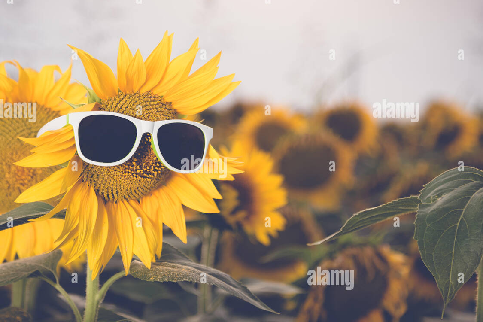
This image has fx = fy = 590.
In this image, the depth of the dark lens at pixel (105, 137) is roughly 53.6 centimeters.
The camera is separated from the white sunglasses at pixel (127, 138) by 55.0 centimeters.
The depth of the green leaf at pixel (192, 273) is 53.6 centimeters.
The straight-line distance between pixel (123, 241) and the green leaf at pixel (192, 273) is 7.7 centimeters.
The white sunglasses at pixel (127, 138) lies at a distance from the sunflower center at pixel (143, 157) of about 3.1 centimeters.
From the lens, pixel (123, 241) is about 56.5 centimeters away.
